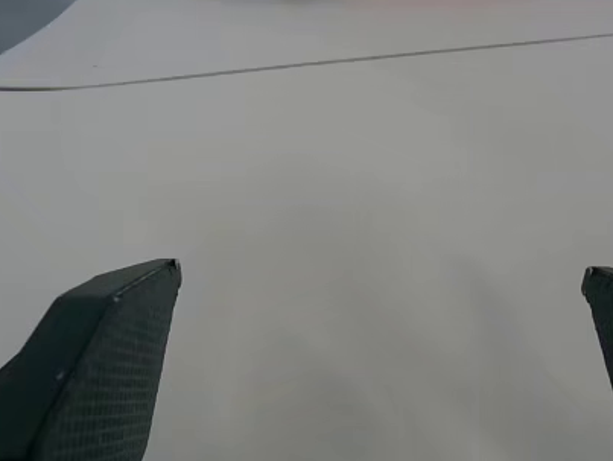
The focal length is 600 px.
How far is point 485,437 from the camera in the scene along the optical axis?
0.126 meters

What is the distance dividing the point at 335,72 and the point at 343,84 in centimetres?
1.5

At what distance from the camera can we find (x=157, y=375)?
0.094 m

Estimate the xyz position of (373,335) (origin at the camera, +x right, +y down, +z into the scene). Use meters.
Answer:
(0.017, 0.027, 0.154)

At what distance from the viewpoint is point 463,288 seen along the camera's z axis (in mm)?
164

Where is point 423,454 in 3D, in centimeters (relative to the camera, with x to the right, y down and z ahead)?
(2.5, 4.8, 12.6)

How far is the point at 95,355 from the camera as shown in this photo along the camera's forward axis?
0.068m

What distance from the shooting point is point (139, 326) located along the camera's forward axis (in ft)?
0.271

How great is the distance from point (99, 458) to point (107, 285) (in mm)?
24

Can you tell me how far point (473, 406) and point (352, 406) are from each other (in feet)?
0.091

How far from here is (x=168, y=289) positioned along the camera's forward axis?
0.099 meters

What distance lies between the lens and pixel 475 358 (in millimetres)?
144

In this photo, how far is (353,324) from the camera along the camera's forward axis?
15.8 centimetres

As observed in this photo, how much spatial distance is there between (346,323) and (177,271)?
6.4 centimetres

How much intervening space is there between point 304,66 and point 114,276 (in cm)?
23.0

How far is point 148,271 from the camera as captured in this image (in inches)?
3.60

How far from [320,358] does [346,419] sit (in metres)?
0.019

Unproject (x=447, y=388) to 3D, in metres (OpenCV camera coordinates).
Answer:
(0.033, 0.037, 0.138)
